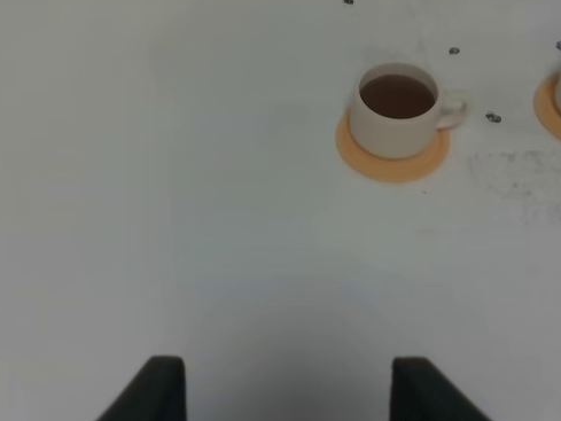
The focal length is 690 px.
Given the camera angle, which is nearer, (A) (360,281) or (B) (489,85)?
(A) (360,281)

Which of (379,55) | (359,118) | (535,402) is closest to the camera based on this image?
(535,402)

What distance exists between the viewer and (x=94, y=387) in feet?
1.259

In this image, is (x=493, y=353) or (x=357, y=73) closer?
(x=493, y=353)

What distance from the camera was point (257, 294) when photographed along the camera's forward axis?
414 mm

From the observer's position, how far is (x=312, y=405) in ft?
1.263

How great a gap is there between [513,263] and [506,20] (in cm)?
20.1

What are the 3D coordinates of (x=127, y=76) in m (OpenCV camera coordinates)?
(-0.109, -0.096, 0.497)

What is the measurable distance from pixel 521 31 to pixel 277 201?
0.745 ft

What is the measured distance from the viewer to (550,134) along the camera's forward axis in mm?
465

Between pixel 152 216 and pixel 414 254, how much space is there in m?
0.166

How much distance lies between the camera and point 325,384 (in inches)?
15.32

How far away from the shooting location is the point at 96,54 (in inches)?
19.98

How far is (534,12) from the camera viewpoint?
0.525 m

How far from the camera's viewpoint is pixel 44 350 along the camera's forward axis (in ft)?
1.294

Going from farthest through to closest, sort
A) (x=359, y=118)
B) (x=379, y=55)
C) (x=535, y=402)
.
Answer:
(x=379, y=55) > (x=359, y=118) > (x=535, y=402)

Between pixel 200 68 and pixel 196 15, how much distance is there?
0.053 m

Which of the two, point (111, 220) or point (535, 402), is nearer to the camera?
point (535, 402)

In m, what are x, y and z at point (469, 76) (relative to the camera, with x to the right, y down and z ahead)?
(0.133, -0.094, 0.493)

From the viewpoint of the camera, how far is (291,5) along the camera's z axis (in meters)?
0.535

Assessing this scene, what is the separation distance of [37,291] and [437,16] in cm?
34.3

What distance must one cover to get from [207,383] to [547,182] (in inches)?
9.74

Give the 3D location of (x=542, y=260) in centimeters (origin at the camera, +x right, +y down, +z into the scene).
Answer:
(15.7, 3.0, 42.3)
